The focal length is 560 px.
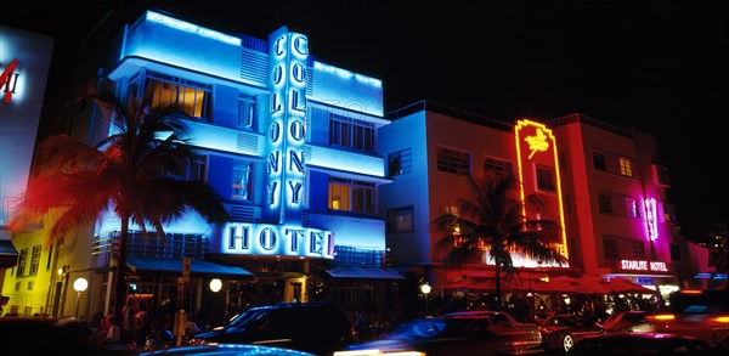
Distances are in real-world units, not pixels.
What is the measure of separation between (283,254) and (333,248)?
8.28 ft

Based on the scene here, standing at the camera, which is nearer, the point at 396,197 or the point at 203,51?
the point at 203,51

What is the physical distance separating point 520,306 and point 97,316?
20044mm

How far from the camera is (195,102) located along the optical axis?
78.2ft

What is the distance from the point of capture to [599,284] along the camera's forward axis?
30500mm

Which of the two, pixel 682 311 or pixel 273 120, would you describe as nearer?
pixel 682 311

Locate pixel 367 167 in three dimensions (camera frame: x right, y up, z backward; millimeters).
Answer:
(153, 549, -28062)

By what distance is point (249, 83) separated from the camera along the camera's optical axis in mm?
24484

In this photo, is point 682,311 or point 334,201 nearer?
point 682,311

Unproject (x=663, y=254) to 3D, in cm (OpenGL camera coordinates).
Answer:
(2256, -577, -4209)

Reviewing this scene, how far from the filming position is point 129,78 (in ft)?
75.6

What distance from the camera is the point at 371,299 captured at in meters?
26.5

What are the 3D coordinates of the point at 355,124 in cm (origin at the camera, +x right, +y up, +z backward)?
(-47, 275, -2873)

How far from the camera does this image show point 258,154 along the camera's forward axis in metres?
24.2

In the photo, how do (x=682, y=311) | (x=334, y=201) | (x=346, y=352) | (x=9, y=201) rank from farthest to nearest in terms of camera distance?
(x=334, y=201)
(x=9, y=201)
(x=682, y=311)
(x=346, y=352)

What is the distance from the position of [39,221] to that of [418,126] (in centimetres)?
1848

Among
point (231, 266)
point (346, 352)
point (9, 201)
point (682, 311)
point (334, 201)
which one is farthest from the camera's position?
point (334, 201)

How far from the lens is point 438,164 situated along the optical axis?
30.5m

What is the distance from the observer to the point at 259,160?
24.2 metres

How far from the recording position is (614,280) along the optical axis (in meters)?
32.9

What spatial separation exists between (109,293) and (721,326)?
745 inches

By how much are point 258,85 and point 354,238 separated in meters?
8.34

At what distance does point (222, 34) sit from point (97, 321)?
42.4 ft
